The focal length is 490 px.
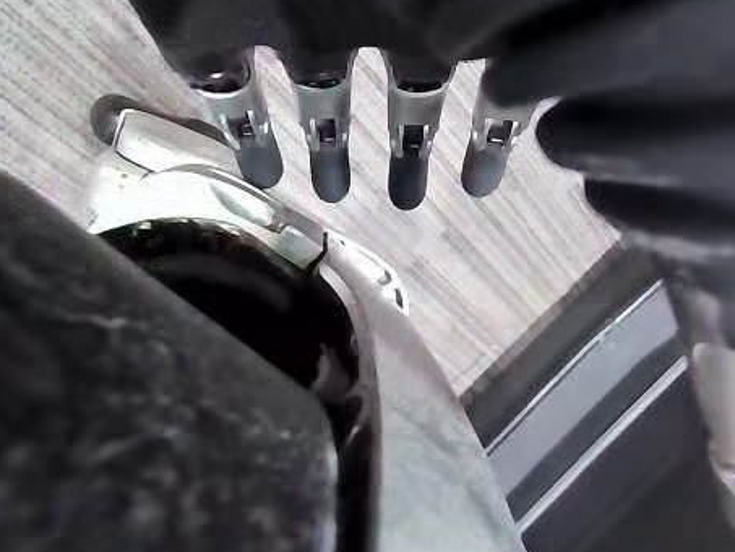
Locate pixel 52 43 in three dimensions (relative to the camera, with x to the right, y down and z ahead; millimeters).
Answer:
(-323, -237, 545)

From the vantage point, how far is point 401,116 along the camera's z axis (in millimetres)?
149

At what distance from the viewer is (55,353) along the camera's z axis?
0.147 ft

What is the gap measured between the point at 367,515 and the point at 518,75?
0.063m

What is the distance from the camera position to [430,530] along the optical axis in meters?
0.070

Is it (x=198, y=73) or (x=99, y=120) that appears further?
(x=99, y=120)

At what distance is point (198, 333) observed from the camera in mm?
62

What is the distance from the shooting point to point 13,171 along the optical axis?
569mm

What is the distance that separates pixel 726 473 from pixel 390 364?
0.072 m

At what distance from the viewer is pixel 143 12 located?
87 millimetres

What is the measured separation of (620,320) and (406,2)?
2.485 feet

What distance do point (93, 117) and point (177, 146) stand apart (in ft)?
0.288

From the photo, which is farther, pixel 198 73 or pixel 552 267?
pixel 552 267

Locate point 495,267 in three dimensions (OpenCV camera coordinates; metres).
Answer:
(0.205, -0.013, 0.783)

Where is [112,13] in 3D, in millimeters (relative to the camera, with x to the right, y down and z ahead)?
(-263, -270, 551)

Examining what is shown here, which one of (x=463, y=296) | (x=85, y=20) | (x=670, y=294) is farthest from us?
(x=463, y=296)

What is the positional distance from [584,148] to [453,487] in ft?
0.194

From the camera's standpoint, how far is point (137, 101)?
579 millimetres

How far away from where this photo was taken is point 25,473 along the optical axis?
0.122 feet

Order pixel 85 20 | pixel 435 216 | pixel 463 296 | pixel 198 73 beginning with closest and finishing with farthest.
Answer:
1. pixel 198 73
2. pixel 85 20
3. pixel 435 216
4. pixel 463 296

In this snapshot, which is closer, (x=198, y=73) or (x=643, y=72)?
(x=643, y=72)

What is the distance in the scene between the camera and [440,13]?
69 mm
